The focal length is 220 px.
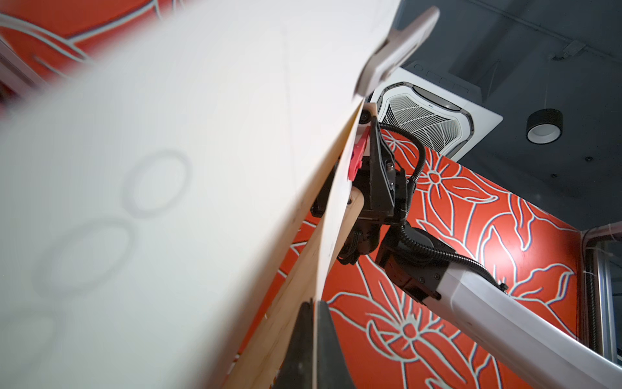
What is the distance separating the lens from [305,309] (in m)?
0.076

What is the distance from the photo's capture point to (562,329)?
50.3 cm

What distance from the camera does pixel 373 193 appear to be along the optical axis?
0.665 feet

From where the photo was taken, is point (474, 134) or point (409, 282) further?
point (474, 134)

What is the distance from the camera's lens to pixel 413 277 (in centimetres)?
25.4

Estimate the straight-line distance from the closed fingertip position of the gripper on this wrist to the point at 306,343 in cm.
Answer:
2.7

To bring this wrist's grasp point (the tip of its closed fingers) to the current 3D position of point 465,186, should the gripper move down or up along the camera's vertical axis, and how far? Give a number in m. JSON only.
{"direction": "up", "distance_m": 0.054}

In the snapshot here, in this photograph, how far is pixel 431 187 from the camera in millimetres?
625

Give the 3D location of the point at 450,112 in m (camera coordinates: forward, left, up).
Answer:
(1.668, -1.039, 0.538)

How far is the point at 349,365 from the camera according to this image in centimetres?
43.3

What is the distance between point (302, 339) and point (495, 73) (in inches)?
99.89

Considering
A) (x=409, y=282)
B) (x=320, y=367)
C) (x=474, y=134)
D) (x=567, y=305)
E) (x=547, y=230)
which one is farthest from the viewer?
(x=474, y=134)

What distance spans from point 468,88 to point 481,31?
0.483 m

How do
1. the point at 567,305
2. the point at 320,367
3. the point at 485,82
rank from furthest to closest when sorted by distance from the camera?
the point at 485,82
the point at 567,305
the point at 320,367

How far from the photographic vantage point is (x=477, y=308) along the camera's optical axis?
9.10 inches

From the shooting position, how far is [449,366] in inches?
17.62

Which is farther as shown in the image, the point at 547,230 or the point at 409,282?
the point at 547,230

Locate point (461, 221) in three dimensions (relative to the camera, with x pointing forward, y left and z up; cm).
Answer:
(59.0, -39.7, -8.5)

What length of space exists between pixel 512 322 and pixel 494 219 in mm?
483

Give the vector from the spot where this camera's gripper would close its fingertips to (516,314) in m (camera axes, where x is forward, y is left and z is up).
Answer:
(0.130, -0.208, -0.072)

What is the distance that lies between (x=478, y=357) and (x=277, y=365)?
0.552m

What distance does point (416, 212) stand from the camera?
0.588m

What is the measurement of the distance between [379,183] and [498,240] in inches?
22.96

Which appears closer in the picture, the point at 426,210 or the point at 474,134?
the point at 426,210

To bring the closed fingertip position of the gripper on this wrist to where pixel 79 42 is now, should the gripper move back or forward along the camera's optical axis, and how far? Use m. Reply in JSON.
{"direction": "back", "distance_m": 0.052}

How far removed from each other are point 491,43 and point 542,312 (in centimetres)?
206.4

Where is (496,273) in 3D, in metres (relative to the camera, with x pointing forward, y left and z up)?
(0.542, -0.451, -0.198)
